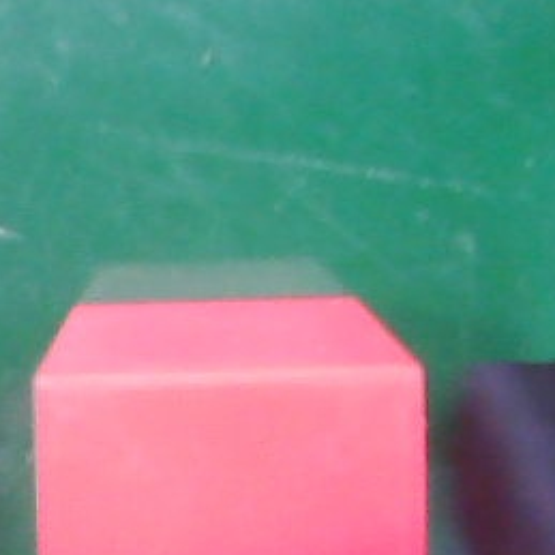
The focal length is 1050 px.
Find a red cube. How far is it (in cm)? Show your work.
Location: (234, 444)
Endpoints: (38, 517), (424, 513)
Apparent size = sqrt((424 - 38)**2 + (517 - 513)**2) = 386 px
True size ~ 3.6 cm
Distance from the camera = focal length * true size / apparent size = 1050 * 3.6 / 386 = 9.8 cm
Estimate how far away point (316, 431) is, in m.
0.098
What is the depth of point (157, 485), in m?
0.097
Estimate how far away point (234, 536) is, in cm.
9.6
